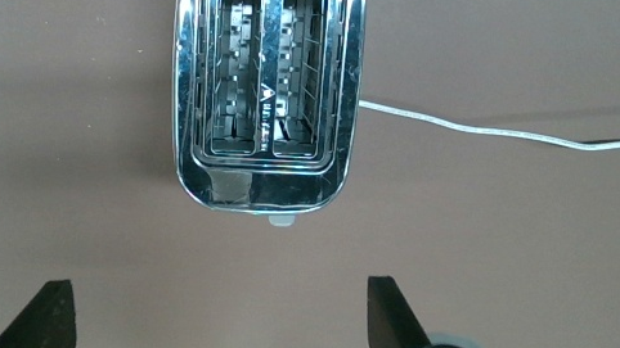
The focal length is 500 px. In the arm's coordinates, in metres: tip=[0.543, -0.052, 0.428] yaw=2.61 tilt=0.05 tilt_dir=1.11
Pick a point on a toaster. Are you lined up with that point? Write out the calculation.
Toaster: pixel (272, 98)
Where the gripper would land: (238, 108)
Gap right in the image: about 0.030 m
Gap up in the image: about 0.024 m
Image right, in the arm's axes = (cos(yaw), sin(yaw)) = (cos(2.61), sin(2.61)) = (-0.862, 0.507)
Image up, in the arm's axes = (-sin(yaw), cos(yaw)) = (-0.507, -0.862)
Move = gap right * image right + gap up * image up = 0.030 * (-0.862, 0.507) + 0.024 * (-0.507, -0.862) = (-0.038, -0.005) m
Target = tip + move = (0.543, -0.052) + (-0.038, -0.005) = (0.505, -0.057) m
Length of the move = sqrt((-0.038)^2 + (-0.005)^2) = 0.038 m
Lined up (within 0.02 m)? 0.038 >= 0.02, so no
